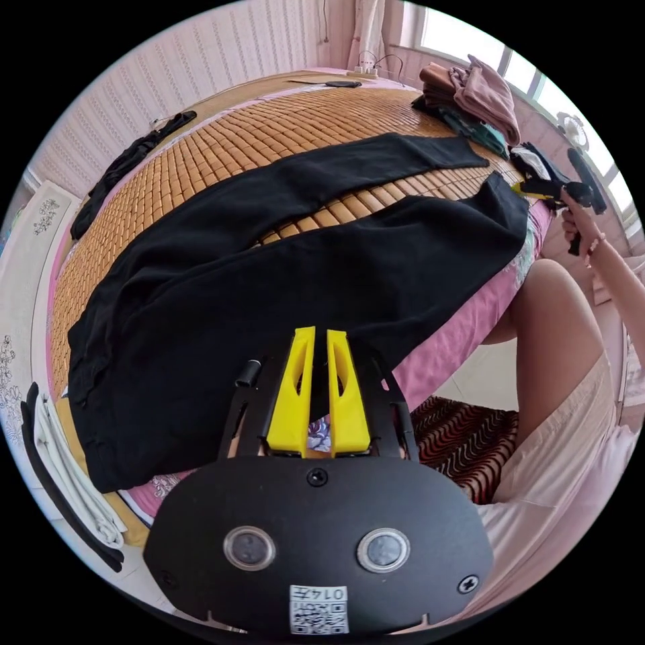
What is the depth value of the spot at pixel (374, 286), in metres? 0.207 metres
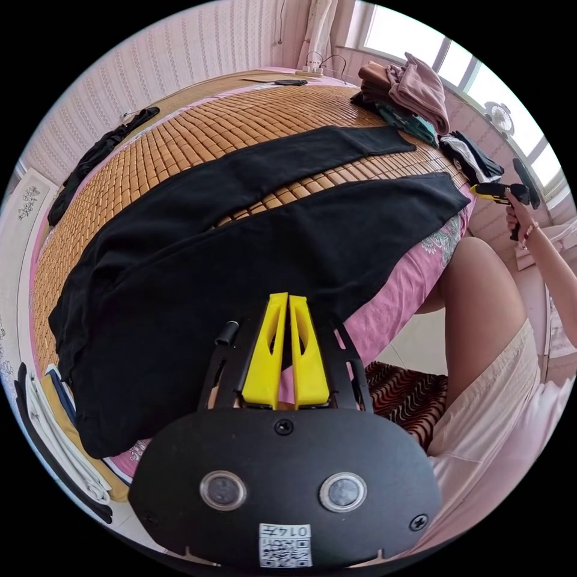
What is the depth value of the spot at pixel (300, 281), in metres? 0.203 metres
